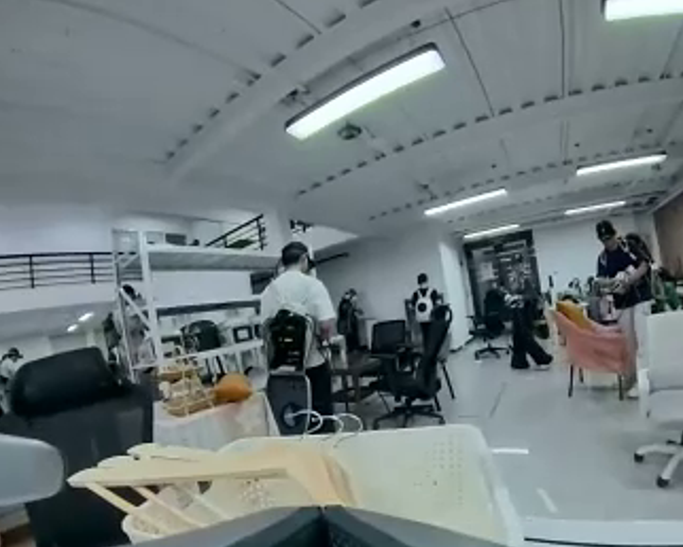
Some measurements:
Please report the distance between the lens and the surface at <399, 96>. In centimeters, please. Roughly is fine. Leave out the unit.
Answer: 277
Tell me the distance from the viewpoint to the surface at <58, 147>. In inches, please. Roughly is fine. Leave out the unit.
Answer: 85
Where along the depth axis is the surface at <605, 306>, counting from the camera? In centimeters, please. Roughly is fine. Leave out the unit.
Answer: 446
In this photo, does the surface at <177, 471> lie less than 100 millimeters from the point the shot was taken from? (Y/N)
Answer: N
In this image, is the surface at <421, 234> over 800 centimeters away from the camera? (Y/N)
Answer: N
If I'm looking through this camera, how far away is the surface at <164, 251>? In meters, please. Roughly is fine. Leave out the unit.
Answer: 2.27
